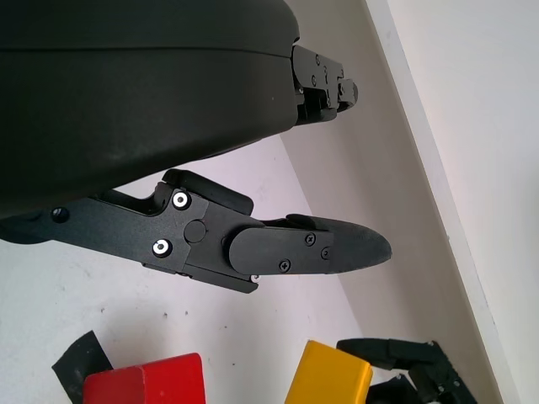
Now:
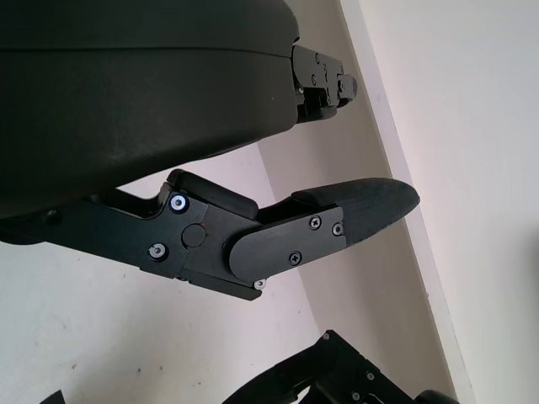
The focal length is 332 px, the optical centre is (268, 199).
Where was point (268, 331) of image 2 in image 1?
[289, 279]
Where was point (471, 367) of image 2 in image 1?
[494, 305]
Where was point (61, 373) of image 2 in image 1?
[90, 315]
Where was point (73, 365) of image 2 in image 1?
[102, 309]
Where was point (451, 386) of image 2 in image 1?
[474, 325]
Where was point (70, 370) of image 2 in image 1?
[99, 313]
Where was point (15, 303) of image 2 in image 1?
[38, 251]
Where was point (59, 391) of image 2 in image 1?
[91, 332]
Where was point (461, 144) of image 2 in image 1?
[483, 76]
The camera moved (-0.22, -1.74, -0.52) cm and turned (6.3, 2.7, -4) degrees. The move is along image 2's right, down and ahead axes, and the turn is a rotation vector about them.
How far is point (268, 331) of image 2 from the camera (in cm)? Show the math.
Same point in image 1: (289, 279)
Lens distortion: small
With the camera's turn undone = (289, 279) rotated by (-6.3, -2.7, 4) degrees = (267, 319)
Parallax in y = 319 - 331 = -12 px
Pixels from centre = 319 - 199 = 120 px
Depth = (focal length * move down - pixels from centre * move ahead) / parallax = (332 * (-1.74) - 120 * (-0.52)) / (-12) = (-577.68 - (-62.4)) / (-12) = -515.28 / (-12) = 42.9 cm
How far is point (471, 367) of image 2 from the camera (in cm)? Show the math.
Same point in image 1: (494, 305)
Lens distortion: small
With the camera's turn undone = (494, 305) rotated by (-6.3, -2.7, 4) degrees = (472, 358)
Parallax in y = 358 - 367 = -9 px, too small to triangulate
Depth by eye: about 55.5 cm
